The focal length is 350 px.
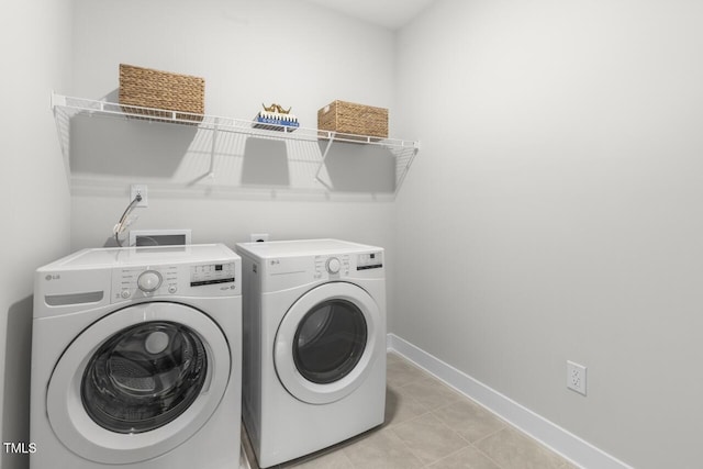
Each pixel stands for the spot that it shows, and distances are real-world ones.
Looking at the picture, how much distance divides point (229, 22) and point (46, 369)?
6.19ft

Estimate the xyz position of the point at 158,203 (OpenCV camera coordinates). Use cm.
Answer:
(-103, -16, 186)

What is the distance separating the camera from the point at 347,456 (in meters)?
1.53

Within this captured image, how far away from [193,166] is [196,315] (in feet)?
3.34

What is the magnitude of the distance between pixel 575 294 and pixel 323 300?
3.51 ft

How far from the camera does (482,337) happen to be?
1.93m

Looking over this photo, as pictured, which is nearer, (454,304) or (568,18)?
(568,18)

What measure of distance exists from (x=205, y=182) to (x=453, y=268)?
153cm

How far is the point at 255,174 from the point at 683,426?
7.15 ft

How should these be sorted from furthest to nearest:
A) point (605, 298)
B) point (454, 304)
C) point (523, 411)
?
point (454, 304) > point (523, 411) > point (605, 298)

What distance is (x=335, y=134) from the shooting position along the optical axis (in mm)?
2141

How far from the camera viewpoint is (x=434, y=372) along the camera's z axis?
7.41 feet

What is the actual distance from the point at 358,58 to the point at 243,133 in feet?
3.37

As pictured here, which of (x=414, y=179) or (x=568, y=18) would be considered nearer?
(x=568, y=18)

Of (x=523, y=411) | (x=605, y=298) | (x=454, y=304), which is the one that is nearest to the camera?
(x=605, y=298)

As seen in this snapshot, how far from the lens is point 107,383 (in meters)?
1.23

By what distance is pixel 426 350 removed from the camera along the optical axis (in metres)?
2.34

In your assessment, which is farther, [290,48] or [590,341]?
[290,48]

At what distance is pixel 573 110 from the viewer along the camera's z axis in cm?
147

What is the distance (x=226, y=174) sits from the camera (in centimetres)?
202

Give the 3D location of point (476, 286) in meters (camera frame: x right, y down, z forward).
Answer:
(0.70, 0.29, 1.96)

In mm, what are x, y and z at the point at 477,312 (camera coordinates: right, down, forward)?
(705, 437, 1960)

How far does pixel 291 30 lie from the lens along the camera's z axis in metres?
2.19
